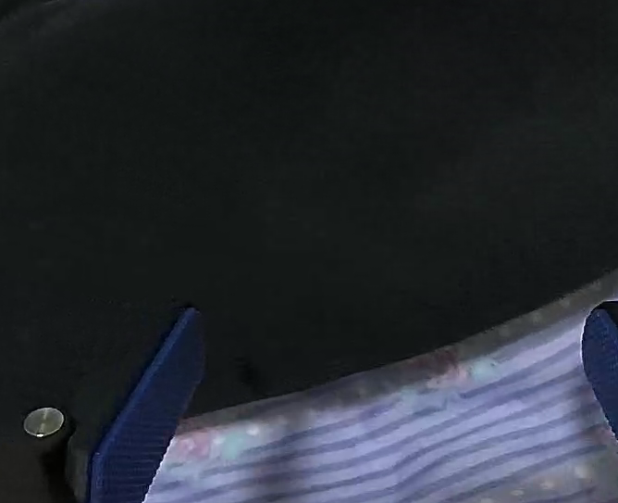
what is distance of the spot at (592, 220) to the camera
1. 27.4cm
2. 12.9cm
2
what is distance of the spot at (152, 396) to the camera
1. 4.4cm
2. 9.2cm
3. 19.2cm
2
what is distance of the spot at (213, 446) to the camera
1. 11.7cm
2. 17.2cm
2
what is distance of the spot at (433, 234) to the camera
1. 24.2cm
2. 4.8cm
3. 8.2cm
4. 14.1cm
4
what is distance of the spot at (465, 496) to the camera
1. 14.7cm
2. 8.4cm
1
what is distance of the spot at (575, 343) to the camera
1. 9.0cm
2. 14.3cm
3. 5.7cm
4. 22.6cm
2
